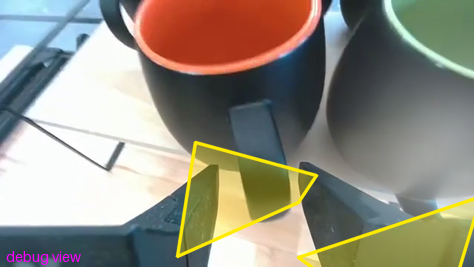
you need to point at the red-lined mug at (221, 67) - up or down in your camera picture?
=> Up
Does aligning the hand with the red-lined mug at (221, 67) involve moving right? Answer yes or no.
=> No
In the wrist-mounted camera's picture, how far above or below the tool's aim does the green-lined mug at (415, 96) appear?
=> Up: 4 cm
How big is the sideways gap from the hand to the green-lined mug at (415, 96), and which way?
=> Right: 6 cm
